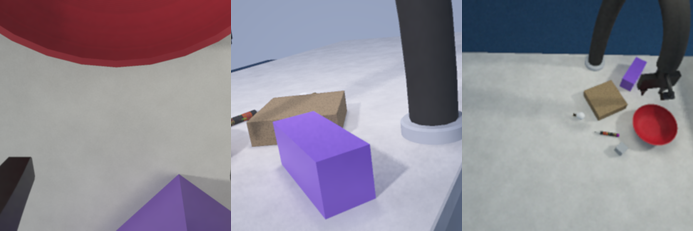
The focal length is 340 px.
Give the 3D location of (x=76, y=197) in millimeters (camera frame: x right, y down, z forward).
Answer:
(-27, 56, 242)

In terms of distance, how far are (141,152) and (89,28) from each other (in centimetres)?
9.3

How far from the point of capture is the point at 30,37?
0.146 metres

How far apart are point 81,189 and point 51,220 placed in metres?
0.037

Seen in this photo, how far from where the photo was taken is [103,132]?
8.50 inches

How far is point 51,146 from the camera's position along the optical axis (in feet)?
0.734

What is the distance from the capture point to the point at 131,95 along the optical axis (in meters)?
0.203

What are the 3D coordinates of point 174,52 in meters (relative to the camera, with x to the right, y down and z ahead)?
(0.025, -0.026, 0.142)

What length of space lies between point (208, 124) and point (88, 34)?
0.095 meters

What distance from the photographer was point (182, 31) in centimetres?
14.9

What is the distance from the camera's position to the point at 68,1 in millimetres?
162

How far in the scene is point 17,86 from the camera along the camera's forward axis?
206 millimetres

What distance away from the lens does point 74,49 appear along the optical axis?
5.86 inches

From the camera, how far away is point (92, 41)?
0.154 m

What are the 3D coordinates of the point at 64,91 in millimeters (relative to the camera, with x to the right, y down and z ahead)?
(-29, -14, 205)
